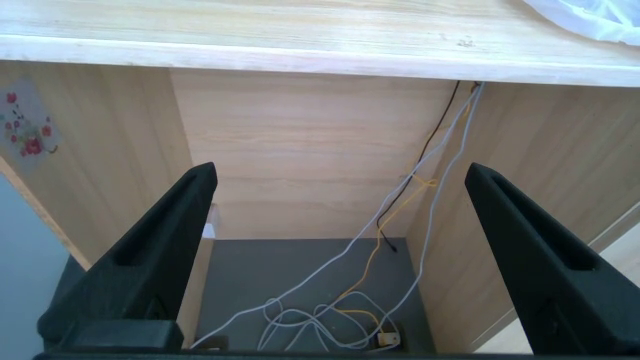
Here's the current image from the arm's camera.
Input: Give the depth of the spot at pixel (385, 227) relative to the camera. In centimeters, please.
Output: Approximately 118.8 centimeters.
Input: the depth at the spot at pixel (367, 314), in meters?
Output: I'd say 1.051 meters.
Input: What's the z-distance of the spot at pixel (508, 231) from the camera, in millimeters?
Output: The depth is 105 millimeters.
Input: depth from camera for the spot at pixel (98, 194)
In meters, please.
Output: Looks like 0.487 meters.
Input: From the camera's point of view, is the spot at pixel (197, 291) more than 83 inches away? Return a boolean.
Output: false
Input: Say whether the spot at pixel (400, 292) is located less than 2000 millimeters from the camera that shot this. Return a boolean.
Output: true
